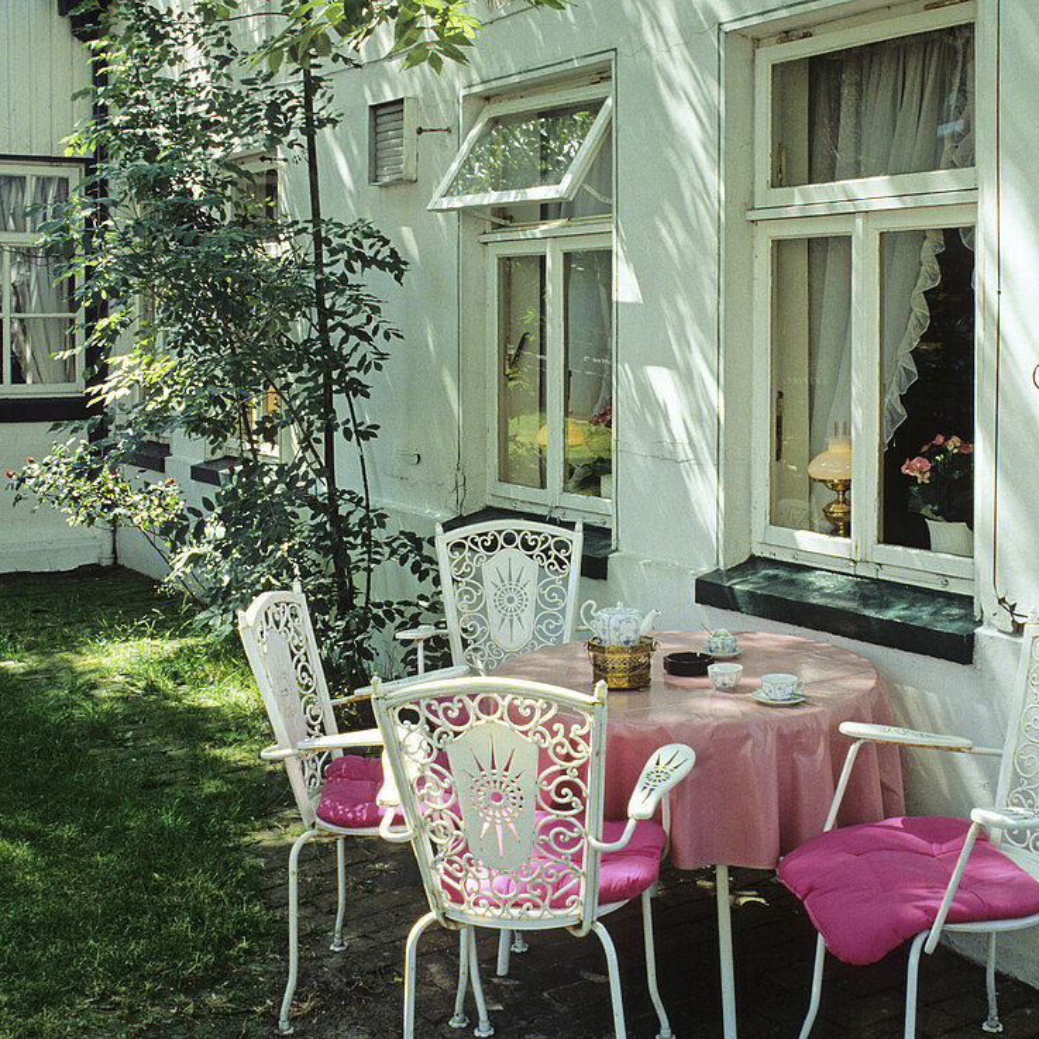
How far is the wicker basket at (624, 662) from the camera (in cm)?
418.8
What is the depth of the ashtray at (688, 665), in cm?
438.3
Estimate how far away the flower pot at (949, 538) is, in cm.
460.9
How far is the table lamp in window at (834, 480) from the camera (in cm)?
498.4
